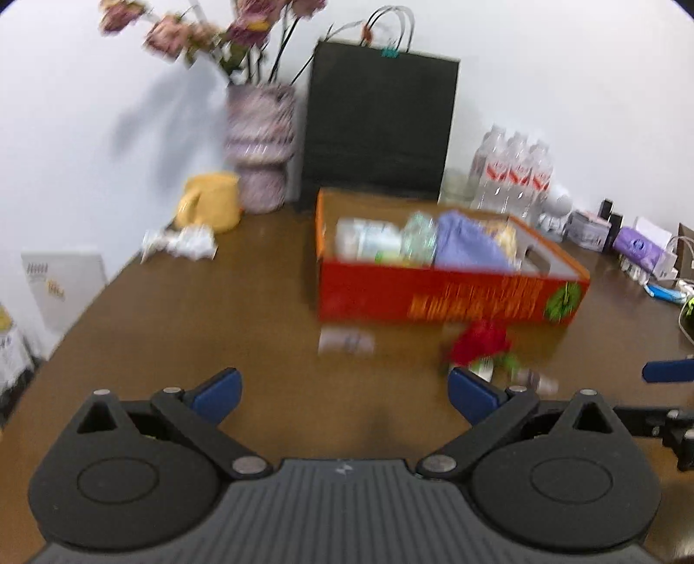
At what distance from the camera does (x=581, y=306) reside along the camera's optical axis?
15.87 inches

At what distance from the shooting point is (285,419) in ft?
0.715

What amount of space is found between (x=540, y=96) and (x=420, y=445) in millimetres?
776

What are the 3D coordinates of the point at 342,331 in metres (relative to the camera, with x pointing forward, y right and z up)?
(0.306, -0.004, -0.038)

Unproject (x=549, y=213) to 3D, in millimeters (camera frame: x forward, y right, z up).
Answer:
(666, 497, 190)

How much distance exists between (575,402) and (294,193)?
2.119 ft

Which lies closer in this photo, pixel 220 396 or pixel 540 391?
pixel 220 396

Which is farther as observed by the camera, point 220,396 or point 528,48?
point 528,48

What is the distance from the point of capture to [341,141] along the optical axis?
517mm

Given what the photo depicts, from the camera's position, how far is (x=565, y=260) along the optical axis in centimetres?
36.6

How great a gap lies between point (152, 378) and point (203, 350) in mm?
55

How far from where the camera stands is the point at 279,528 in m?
0.042

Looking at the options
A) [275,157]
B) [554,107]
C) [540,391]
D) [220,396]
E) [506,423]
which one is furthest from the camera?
[554,107]

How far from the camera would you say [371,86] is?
0.471 m

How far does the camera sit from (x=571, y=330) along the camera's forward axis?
1.135ft

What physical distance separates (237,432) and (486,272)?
0.257 meters

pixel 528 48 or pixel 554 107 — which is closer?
pixel 528 48

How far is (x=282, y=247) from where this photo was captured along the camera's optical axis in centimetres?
45.7

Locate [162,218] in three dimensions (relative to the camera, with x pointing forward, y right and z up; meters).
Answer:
(0.679, -0.447, 0.176)

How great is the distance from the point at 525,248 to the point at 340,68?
0.427 metres

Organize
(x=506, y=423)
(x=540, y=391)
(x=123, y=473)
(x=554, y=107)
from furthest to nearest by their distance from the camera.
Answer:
(x=554, y=107)
(x=540, y=391)
(x=506, y=423)
(x=123, y=473)

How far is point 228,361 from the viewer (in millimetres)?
259

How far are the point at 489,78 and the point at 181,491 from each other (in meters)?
0.786
